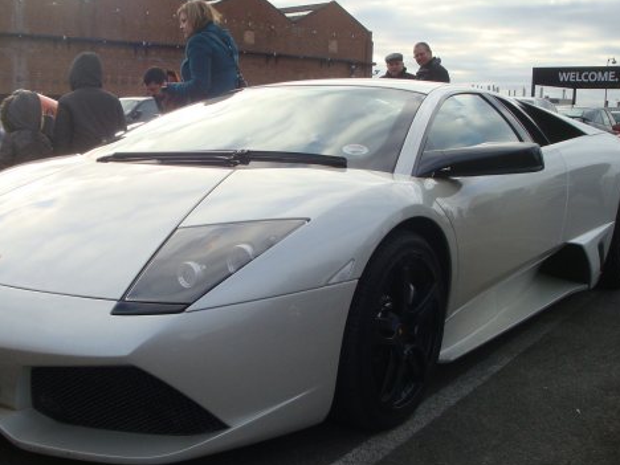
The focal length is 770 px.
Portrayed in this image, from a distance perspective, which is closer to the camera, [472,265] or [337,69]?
[472,265]

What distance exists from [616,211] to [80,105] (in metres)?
3.32

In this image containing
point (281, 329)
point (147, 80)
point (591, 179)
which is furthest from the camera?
point (147, 80)

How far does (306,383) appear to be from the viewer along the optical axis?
2.15 meters

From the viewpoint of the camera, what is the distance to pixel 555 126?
4.28 m

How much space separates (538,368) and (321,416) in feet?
4.53

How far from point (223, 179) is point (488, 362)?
1530mm

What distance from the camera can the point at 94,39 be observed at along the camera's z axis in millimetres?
34546

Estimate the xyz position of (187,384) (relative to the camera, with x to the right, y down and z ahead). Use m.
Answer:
(-0.31, 0.38, 1.89)

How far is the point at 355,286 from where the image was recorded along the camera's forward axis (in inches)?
89.1

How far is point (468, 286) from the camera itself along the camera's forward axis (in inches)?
120

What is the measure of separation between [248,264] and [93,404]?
54 centimetres

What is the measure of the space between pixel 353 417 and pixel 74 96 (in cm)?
326

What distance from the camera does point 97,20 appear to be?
114 feet

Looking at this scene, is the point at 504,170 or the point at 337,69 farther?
the point at 337,69

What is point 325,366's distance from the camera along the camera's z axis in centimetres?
220

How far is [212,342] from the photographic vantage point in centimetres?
191

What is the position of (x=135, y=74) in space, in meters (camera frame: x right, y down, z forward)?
(-8.30, -7.51, 36.05)

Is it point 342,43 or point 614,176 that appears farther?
point 342,43

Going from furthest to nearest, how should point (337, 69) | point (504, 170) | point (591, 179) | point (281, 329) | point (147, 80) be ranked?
point (337, 69), point (147, 80), point (591, 179), point (504, 170), point (281, 329)

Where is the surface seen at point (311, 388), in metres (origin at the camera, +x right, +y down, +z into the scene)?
(0.00, 0.44, 2.18)

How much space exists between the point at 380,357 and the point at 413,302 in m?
0.26

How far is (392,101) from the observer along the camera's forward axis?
3155 mm
